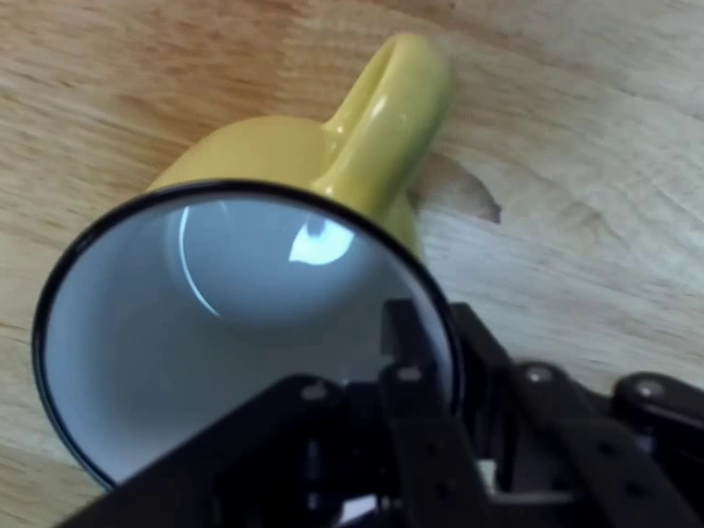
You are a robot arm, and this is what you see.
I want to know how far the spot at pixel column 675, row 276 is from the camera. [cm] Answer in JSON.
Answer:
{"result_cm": 23.0}
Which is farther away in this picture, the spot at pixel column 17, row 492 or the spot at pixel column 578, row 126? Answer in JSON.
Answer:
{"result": "spot at pixel column 17, row 492"}
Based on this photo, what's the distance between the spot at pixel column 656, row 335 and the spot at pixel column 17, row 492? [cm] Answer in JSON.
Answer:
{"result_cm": 25.6}
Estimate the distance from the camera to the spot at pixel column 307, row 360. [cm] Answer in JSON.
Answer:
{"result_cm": 22.4}
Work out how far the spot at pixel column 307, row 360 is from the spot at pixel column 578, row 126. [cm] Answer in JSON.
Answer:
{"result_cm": 11.2}
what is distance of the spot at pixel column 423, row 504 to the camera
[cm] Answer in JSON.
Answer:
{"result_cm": 8.6}
